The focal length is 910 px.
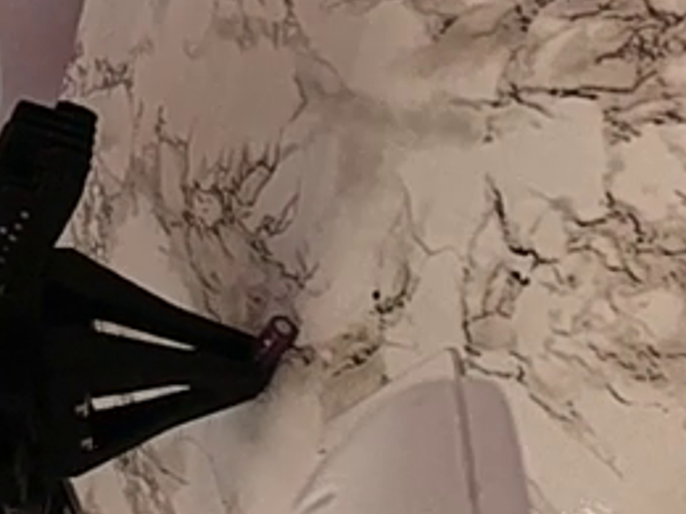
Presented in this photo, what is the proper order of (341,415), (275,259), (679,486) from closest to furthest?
1. (679,486)
2. (341,415)
3. (275,259)

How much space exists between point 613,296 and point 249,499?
0.177 meters

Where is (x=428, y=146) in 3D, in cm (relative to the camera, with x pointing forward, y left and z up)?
(26.4, -2.5, 3.2)

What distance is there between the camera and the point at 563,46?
8.69 inches

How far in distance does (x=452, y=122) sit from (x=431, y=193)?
0.021 metres

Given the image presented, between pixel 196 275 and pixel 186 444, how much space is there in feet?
0.240

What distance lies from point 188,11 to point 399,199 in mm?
232

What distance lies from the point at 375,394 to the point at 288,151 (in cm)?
11.4

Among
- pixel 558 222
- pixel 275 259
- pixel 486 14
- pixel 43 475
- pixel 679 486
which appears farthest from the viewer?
pixel 275 259

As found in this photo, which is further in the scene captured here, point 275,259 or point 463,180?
point 275,259

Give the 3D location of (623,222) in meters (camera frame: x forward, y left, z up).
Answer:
(0.198, -0.063, 0.007)

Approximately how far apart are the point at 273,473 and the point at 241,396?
3.0 centimetres

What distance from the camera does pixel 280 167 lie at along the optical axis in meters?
0.341

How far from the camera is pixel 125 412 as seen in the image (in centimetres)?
31.6

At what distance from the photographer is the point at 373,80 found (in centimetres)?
29.4

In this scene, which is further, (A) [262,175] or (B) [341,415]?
(A) [262,175]

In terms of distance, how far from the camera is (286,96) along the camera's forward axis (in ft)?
1.130

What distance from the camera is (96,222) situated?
531 mm

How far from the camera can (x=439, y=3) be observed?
0.882 ft

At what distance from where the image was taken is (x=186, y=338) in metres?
0.314

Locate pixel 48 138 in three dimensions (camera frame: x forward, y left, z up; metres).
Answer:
(0.233, 0.079, 0.031)

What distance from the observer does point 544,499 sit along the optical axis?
206 millimetres

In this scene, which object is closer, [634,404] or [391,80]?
[634,404]
